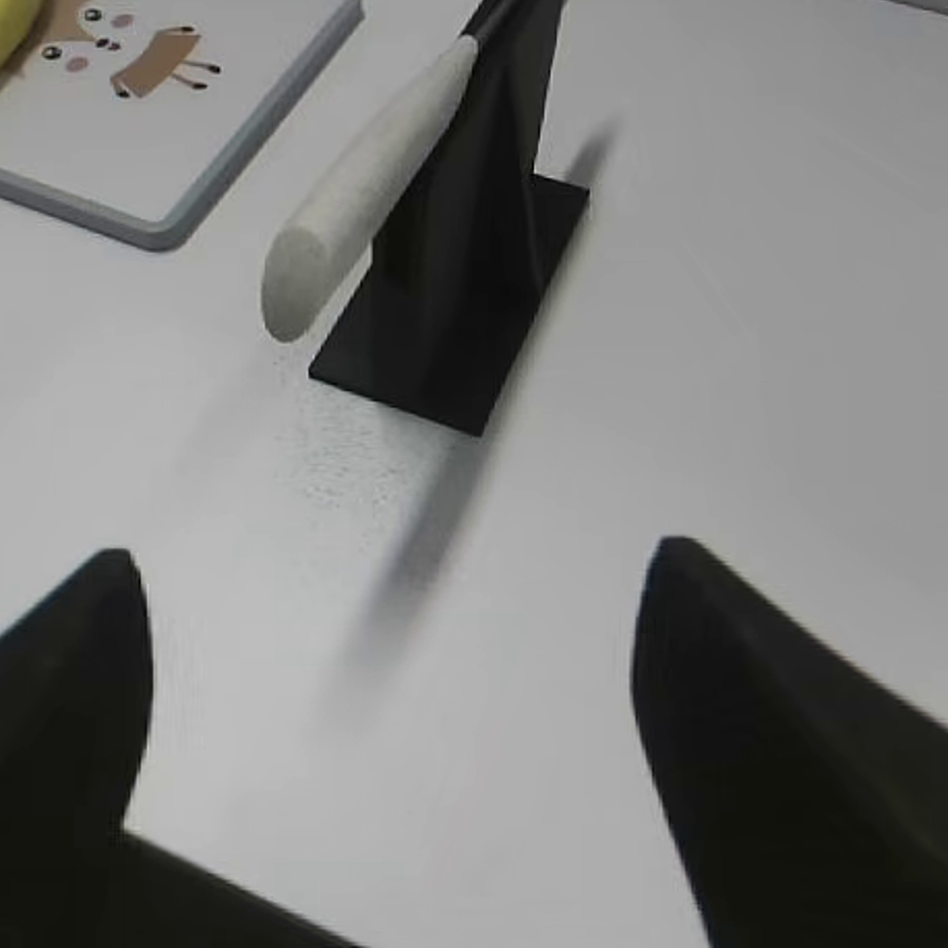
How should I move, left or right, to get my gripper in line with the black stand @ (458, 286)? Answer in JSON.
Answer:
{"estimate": "right"}
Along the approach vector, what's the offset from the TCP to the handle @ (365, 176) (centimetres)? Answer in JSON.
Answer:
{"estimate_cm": 18.8}
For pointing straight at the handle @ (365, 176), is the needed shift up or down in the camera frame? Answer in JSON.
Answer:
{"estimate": "up"}
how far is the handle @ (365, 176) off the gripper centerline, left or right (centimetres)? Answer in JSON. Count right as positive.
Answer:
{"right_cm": -0.6}
